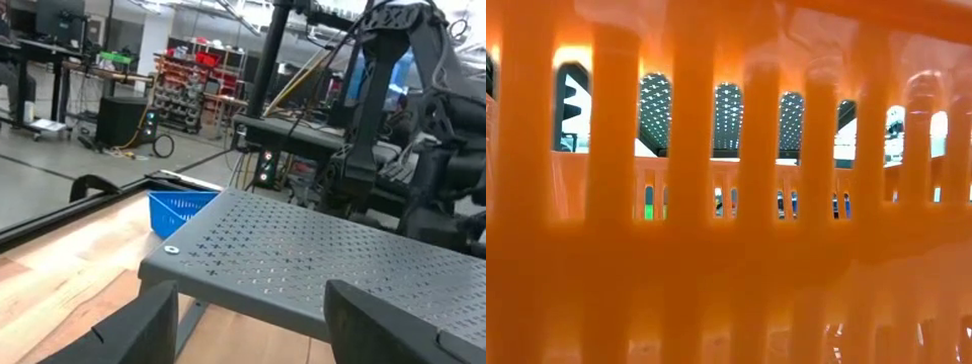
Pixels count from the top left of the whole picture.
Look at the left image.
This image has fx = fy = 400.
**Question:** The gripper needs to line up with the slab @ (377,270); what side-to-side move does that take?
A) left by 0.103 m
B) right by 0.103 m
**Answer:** B

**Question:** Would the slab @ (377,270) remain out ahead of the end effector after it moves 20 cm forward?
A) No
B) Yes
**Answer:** A

